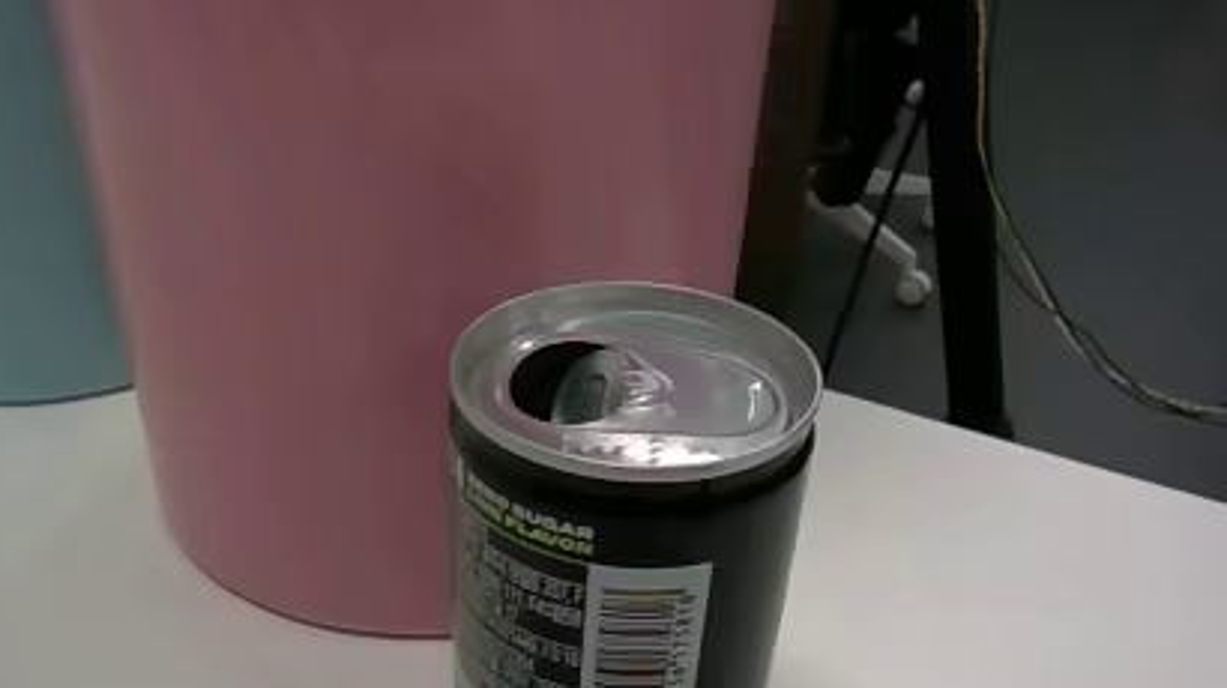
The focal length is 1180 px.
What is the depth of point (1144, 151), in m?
3.05
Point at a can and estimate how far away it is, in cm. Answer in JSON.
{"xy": [626, 510], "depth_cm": 14.8}
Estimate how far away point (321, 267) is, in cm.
21.3
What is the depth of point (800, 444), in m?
0.15
